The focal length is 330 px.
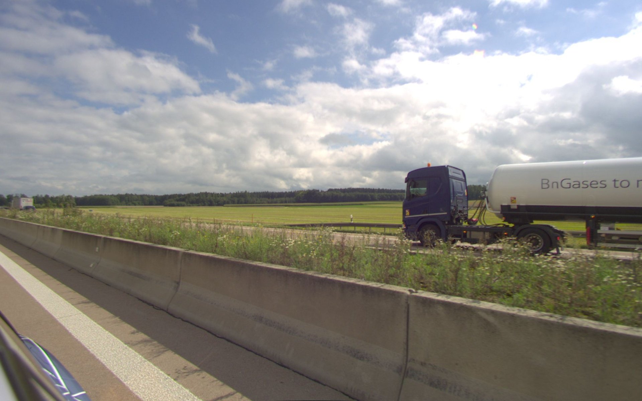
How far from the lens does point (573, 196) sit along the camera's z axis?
36.6 ft

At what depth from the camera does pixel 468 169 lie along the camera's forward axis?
13.3 metres

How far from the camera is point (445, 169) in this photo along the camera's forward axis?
14.0m

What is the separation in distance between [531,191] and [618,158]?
8.47ft

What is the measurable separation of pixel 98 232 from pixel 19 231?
970 cm

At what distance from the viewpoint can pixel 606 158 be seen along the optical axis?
11007mm

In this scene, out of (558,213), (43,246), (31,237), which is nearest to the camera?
(43,246)

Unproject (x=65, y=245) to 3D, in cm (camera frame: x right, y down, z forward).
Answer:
(-681, 122, 904)

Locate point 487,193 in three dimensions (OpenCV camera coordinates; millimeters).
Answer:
(6528, -201, 12708)

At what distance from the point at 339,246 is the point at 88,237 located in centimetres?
893

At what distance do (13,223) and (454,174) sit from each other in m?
20.0

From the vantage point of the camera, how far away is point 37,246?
11049mm

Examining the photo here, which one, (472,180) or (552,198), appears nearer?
(552,198)

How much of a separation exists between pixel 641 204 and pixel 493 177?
414 centimetres

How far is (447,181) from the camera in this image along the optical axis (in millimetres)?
13791

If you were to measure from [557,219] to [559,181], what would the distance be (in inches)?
51.0

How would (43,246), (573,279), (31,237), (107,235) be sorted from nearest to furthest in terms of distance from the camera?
(573,279) < (107,235) < (43,246) < (31,237)

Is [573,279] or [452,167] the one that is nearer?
[573,279]

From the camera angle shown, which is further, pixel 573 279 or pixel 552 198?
pixel 552 198

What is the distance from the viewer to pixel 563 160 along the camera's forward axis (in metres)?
11.8

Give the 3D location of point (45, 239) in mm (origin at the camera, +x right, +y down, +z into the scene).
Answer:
(-8695, 1239, 10724)

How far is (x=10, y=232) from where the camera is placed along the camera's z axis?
52.3 ft

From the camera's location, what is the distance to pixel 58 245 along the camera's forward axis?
9580mm
